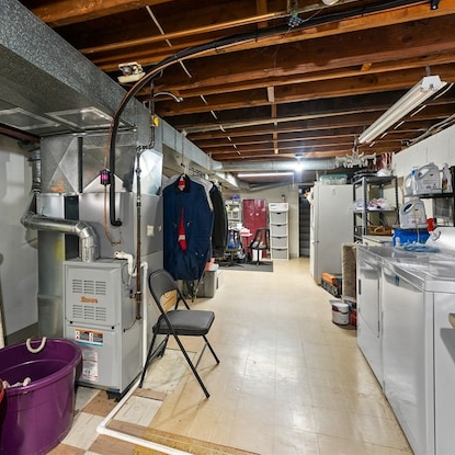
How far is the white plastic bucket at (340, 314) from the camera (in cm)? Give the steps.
Endpoints: (340, 300), (340, 326)
Actual span: about 30.0 cm
Apparent span = 326 - 300 = 26 px
Focal length: about 270 px
Distance from the camera = focal length * actual span / apparent span = 270 * 30.0 / 26 = 311.5 cm
